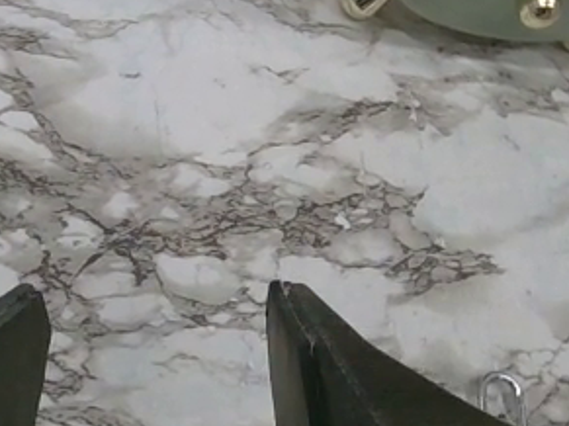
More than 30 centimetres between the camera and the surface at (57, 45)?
yes
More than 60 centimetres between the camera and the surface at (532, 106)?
no
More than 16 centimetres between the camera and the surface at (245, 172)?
yes
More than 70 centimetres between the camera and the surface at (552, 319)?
no
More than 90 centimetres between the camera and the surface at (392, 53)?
no
